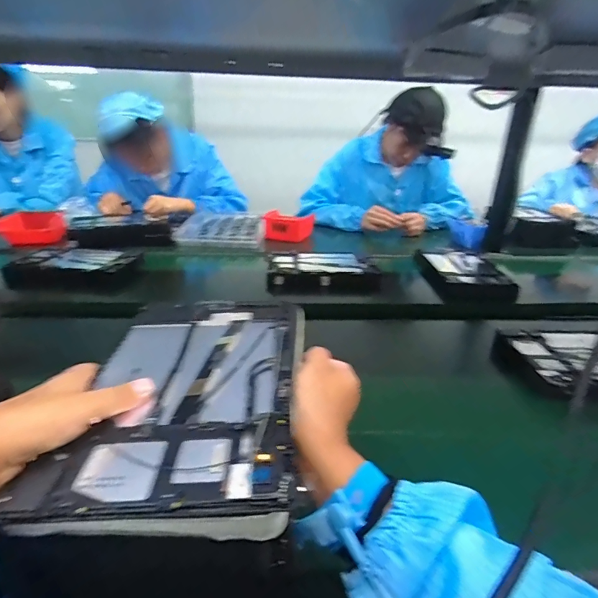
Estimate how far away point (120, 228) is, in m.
1.030
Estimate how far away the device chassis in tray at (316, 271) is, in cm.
87.6
